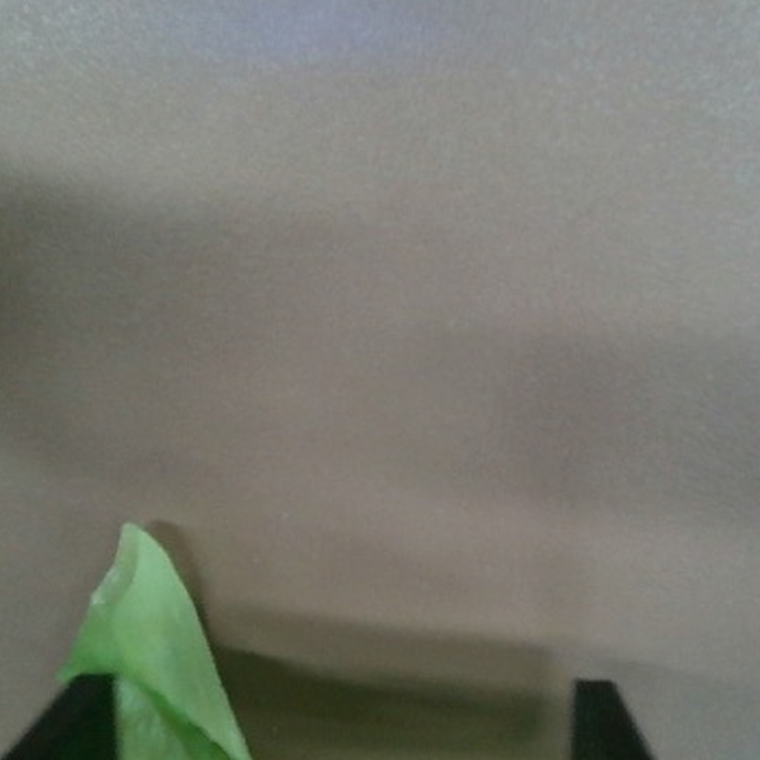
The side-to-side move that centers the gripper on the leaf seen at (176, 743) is 3 cm to the left.
